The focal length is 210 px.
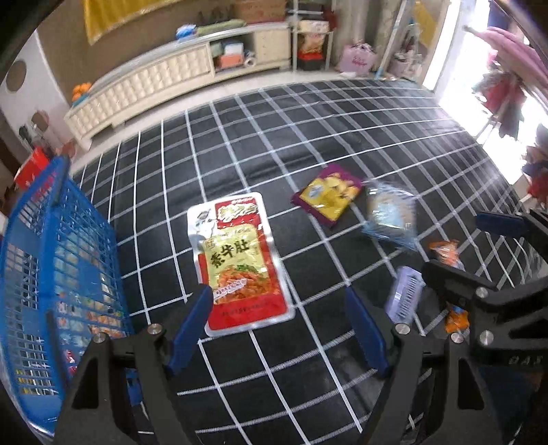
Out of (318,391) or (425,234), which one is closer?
(318,391)

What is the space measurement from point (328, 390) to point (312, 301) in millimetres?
89

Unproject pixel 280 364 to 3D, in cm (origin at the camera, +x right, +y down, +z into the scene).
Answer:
(0.3, 11.9, 15.8)

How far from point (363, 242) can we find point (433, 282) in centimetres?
11.4

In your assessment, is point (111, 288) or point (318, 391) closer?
point (318, 391)

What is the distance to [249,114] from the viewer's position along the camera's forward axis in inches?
12.34

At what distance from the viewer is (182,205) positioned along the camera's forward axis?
23.4cm

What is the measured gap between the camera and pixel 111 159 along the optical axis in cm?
29.1

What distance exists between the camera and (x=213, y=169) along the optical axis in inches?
10.15

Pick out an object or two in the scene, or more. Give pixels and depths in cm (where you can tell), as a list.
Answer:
- red pouch (240, 264): 19.4 cm
- blue basket (51, 274)

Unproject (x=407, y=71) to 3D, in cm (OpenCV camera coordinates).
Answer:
(151.5, -183.1, 154.1)

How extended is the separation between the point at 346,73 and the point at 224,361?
184.5 centimetres

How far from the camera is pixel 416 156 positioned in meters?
0.268

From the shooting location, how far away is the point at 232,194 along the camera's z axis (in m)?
0.238

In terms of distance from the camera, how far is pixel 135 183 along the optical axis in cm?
25.6

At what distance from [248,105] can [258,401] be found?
42.3 cm

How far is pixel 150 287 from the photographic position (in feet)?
0.626

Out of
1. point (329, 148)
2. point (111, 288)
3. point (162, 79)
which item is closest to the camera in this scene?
point (111, 288)
